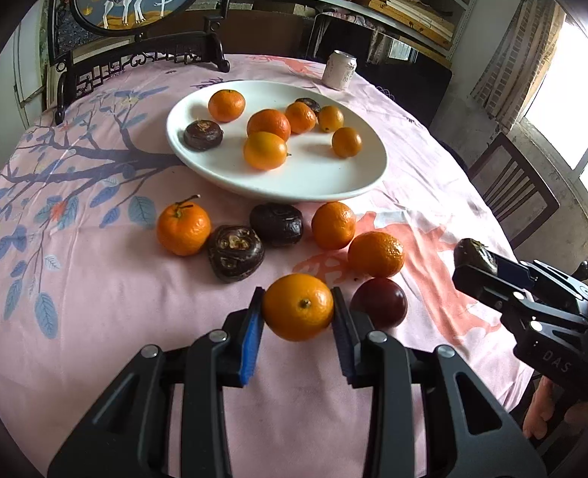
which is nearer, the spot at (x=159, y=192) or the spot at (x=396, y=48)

The spot at (x=159, y=192).

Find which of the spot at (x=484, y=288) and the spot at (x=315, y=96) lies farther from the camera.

The spot at (x=315, y=96).

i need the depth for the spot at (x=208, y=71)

14.9 inches.

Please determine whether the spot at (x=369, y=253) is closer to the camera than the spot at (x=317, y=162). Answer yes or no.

Yes.

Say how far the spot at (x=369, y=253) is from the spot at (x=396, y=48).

115.2 inches.

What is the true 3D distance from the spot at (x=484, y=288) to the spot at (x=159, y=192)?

10.4 inches.

